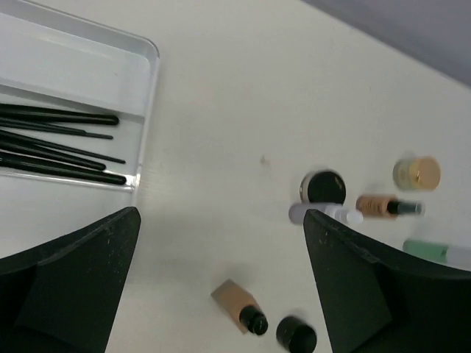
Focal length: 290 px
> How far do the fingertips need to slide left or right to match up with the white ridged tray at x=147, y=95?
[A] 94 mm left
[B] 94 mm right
A
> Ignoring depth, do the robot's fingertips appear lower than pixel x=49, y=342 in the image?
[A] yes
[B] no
B
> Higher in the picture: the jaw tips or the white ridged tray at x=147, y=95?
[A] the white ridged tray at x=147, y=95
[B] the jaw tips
A
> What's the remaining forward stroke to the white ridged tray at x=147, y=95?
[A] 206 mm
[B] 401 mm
A
